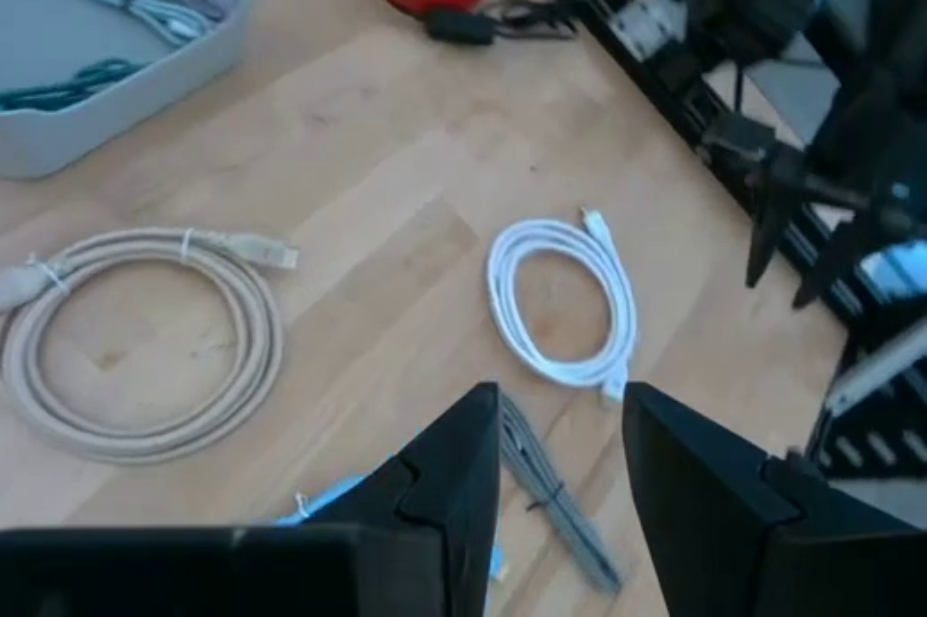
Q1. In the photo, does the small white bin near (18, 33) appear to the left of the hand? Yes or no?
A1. Yes.

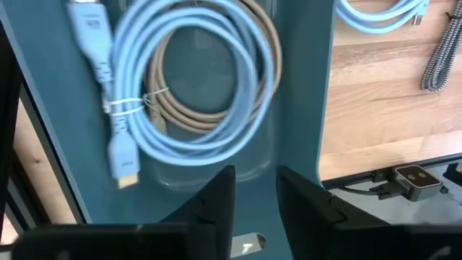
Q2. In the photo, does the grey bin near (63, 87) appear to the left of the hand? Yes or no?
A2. Yes.

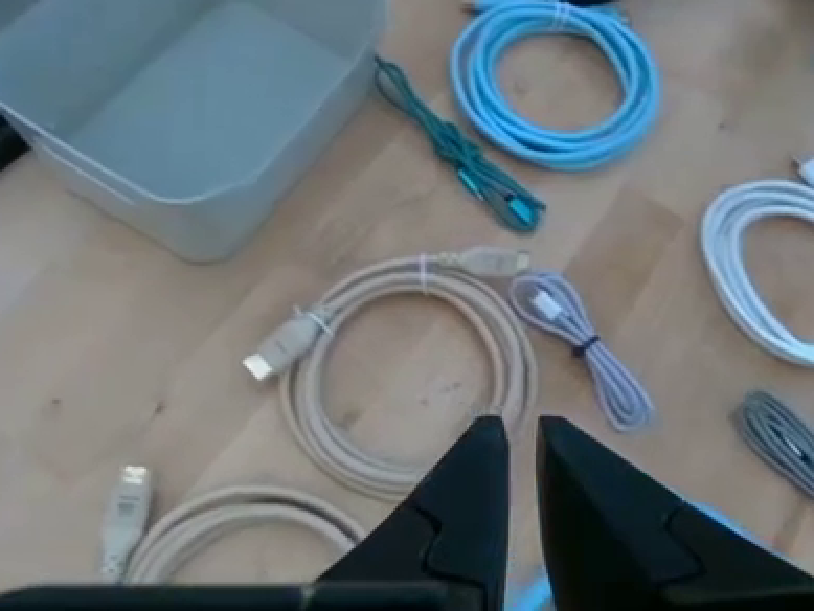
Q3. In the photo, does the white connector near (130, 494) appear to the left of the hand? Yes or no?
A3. Yes.

